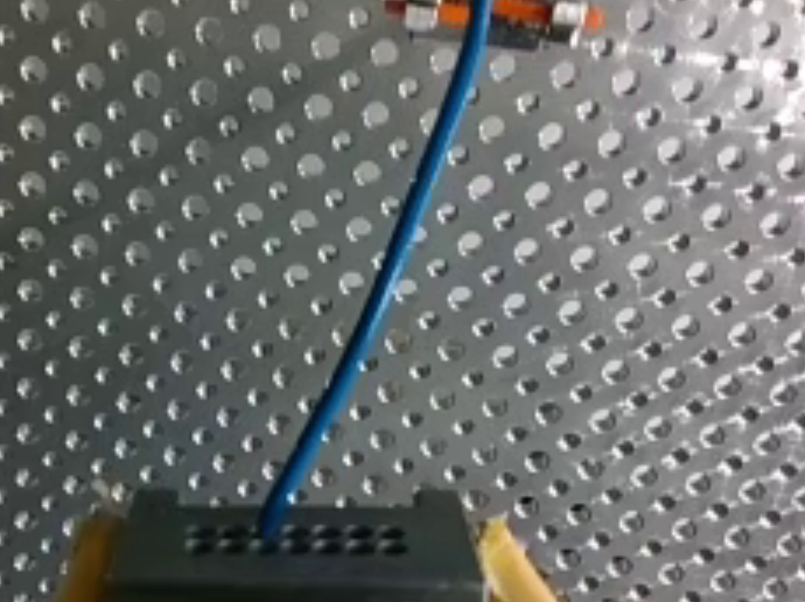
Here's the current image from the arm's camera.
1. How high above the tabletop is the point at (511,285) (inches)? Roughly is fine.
Its height is 0 inches.
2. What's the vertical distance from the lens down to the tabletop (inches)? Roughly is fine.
It's 15 inches up.
